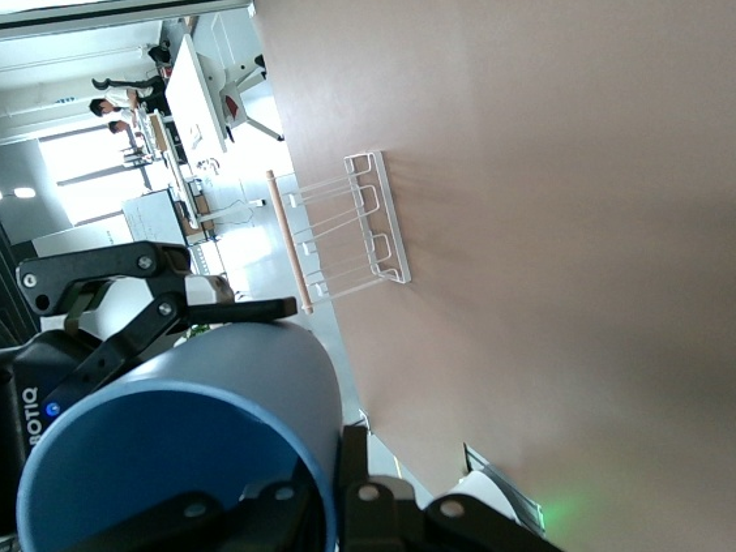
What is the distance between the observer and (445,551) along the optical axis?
10.4 cm

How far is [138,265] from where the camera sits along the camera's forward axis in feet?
0.665

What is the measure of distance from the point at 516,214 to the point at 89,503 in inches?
19.78

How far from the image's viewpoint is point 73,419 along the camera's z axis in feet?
0.400

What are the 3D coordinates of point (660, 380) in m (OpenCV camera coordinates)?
(0.269, 0.096, 0.458)

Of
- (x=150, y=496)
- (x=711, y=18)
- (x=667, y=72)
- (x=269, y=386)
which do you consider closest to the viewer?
(x=269, y=386)

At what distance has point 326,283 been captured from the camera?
1352mm

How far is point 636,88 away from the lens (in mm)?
382

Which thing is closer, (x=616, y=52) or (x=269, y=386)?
(x=269, y=386)

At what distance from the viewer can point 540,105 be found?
47.4 centimetres

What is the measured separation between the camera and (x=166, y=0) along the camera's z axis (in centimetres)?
106.4

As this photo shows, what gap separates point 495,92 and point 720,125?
23.3 centimetres

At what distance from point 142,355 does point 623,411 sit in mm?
484

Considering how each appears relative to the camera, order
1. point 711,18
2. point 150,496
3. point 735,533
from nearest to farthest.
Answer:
1. point 150,496
2. point 711,18
3. point 735,533

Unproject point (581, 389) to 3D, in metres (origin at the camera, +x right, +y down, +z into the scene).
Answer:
(0.239, 0.127, 0.562)

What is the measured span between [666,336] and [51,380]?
1.482 ft

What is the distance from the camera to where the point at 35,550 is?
0.418 feet

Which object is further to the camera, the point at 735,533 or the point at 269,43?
the point at 269,43

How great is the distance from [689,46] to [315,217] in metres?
0.964

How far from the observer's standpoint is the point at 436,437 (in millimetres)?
1015

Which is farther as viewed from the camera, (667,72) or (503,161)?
(503,161)

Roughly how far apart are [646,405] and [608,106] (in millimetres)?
283

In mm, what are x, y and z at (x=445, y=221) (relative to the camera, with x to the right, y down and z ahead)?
(108, -76, 700)
